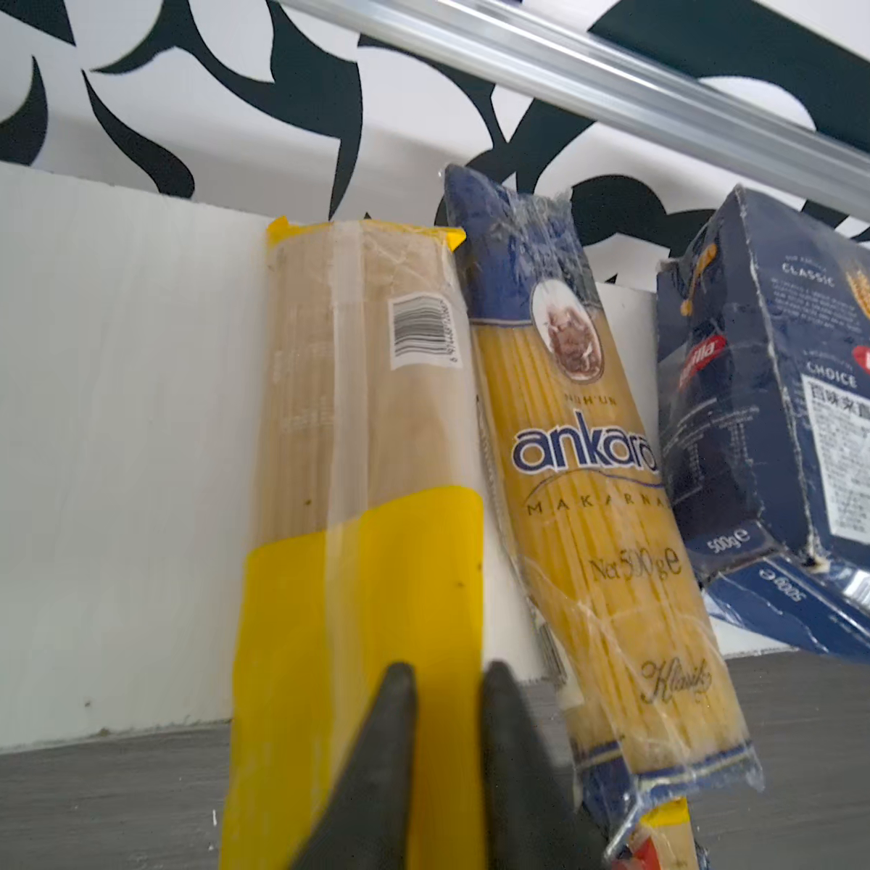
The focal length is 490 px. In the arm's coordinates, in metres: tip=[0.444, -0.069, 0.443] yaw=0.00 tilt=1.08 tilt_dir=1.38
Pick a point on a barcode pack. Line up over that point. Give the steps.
Barcode pack: at (858, 518)
Going straight down, the gripper lands at: (364, 717)
Error right in the picture ≈ 0.166 m
Error up in the picture ≈ 0.058 m
Picture right, in the arm's axes = (cos(yaw), sin(yaw)) = (cos(0.00), sin(0.00)) = (1.000, 0.000)
Picture up, in the arm's axes = (-sin(yaw), cos(yaw)) = (0.000, 1.000)
Move = error right · picture right + error up · picture up = 0.166 · (1.000, 0.000) + 0.058 · (0.000, 1.000) = (0.166, 0.058) m
New position = tip + move = (0.444, -0.069) + (0.166, 0.058) = (0.610, -0.011) m
Distance to move = √(0.166² + 0.058²) = 0.176 m
Lined up already (within 0.02 m)? 0.176 ≥ 0.02, so no
